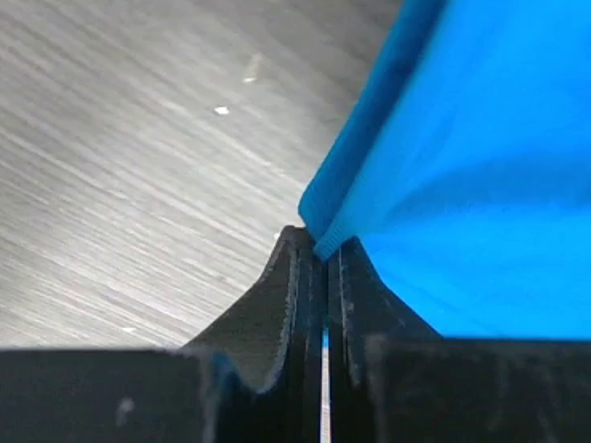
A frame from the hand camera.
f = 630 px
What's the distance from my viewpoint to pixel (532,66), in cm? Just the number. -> 19.6
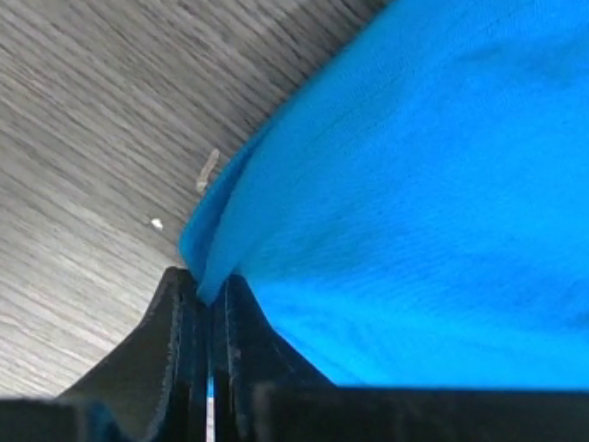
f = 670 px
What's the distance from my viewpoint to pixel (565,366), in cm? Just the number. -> 18.4
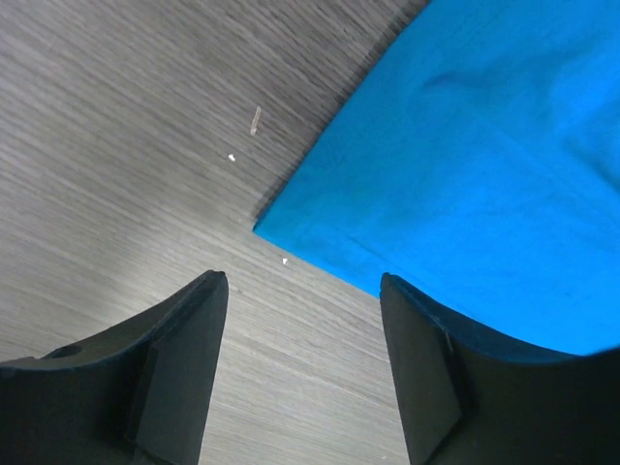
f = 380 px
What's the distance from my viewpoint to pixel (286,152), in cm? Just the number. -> 15.1
